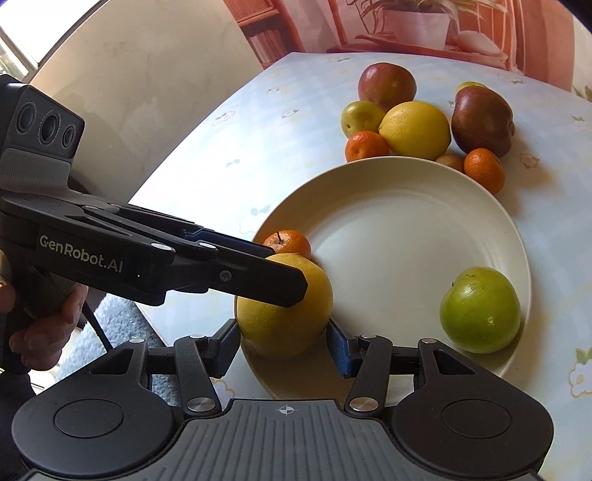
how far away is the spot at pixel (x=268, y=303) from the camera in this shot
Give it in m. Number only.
0.123
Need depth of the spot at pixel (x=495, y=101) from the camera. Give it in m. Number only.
0.148
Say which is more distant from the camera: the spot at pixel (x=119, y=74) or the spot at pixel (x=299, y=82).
spot at pixel (x=119, y=74)
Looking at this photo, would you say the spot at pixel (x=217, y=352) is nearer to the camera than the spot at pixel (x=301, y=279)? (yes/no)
yes
